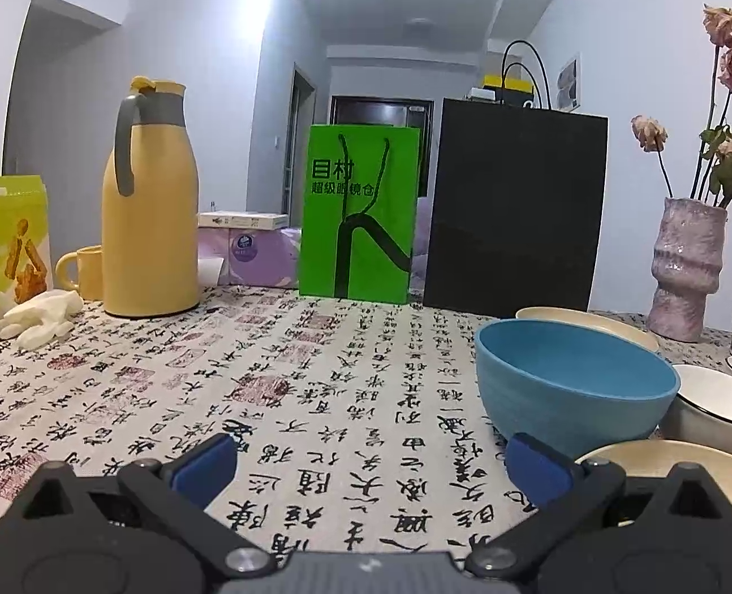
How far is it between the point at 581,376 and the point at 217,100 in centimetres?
317.7

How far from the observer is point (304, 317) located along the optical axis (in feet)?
1.84

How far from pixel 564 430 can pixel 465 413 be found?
0.13 m

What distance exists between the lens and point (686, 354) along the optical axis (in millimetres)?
522

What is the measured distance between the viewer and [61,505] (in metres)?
0.07

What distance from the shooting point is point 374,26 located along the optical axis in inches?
152.76

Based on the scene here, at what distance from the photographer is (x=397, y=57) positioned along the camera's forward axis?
4.38m

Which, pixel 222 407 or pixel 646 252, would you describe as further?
pixel 646 252

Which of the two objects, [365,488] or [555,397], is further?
[365,488]

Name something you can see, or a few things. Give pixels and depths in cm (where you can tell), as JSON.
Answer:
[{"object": "blue bowl", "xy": [573, 384]}, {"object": "yellow thermos", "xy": [149, 206], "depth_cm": 48.0}]

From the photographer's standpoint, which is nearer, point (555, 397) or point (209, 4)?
point (555, 397)

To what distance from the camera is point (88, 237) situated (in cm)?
306.2

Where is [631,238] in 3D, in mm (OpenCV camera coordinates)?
(1091, -265, 1496)

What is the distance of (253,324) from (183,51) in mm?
3203

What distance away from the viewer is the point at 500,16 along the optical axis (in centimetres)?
300.0

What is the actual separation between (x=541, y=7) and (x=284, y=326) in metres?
3.53

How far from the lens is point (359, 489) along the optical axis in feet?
0.77

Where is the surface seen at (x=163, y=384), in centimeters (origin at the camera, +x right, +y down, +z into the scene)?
(-18.1, 7.5, 34.2)
